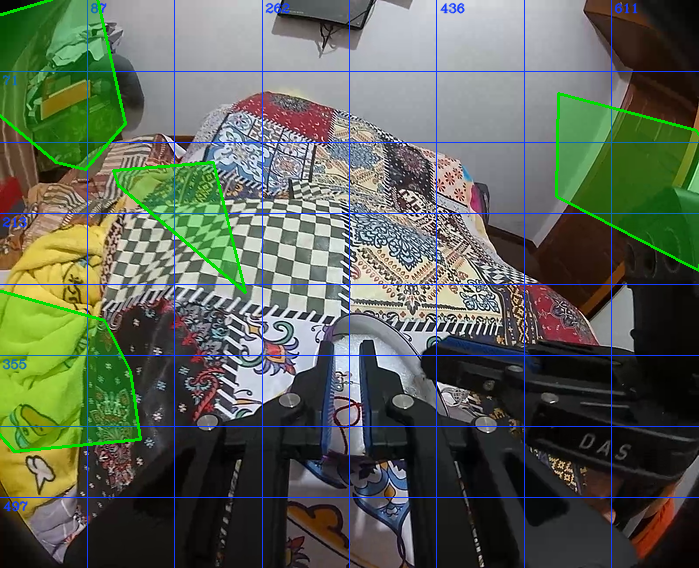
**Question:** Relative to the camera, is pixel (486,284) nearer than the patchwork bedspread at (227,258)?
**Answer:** No

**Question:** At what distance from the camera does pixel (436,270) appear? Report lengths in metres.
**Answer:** 0.265m

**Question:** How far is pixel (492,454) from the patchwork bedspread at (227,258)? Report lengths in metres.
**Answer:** 0.205m

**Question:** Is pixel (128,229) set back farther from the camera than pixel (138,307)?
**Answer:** Yes

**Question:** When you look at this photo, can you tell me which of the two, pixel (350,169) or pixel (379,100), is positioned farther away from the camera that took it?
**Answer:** Pixel (379,100)

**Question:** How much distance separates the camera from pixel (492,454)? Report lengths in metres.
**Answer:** 0.051m

